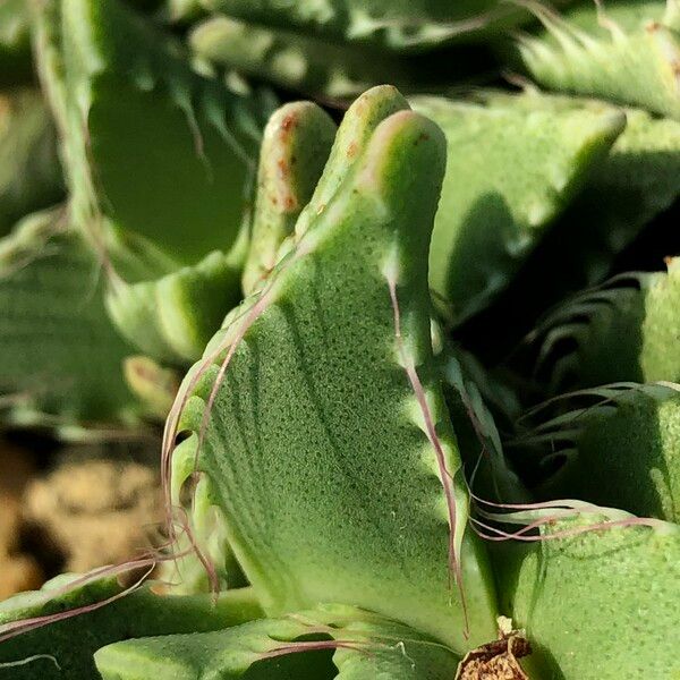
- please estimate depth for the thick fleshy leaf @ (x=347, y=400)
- about 8.8 centimeters
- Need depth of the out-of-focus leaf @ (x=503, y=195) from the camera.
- about 10.3 centimeters
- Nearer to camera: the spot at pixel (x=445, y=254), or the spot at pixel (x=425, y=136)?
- the spot at pixel (x=425, y=136)
